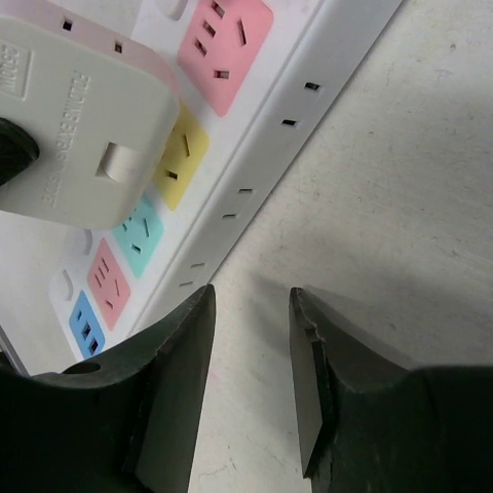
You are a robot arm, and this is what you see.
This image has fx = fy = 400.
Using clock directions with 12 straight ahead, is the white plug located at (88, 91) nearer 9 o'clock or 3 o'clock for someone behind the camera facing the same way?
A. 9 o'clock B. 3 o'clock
A. 9 o'clock

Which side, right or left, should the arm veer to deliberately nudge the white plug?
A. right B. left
B. left

